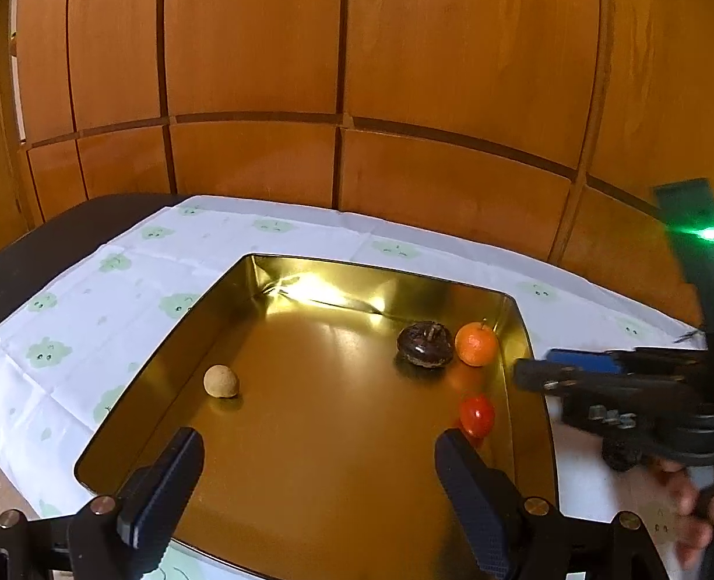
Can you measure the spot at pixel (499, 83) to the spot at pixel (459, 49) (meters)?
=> 0.074 metres
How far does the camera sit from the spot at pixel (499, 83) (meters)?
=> 0.429 metres
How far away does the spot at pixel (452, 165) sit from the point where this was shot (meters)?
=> 0.520 metres
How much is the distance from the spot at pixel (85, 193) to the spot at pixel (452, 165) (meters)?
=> 0.961 metres
